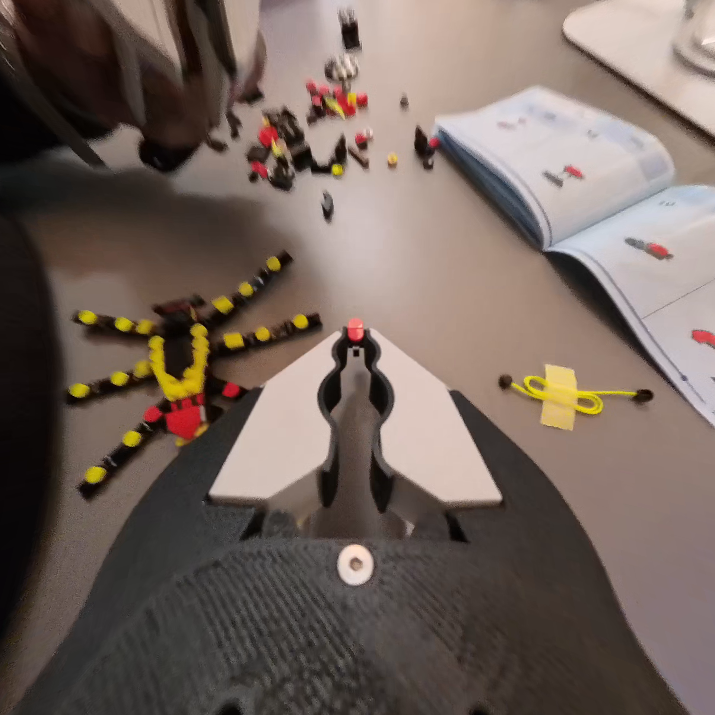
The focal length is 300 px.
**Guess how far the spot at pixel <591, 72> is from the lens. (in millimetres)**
252mm or so.

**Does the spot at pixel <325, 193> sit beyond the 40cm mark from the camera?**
no

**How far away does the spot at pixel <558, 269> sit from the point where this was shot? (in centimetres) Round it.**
Roughly 19cm from the viewpoint.

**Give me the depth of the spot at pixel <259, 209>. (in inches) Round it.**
That's 9in.

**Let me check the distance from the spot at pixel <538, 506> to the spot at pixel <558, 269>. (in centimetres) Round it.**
18cm or so.

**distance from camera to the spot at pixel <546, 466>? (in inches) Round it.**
The spot at pixel <546, 466> sits about 6in away.

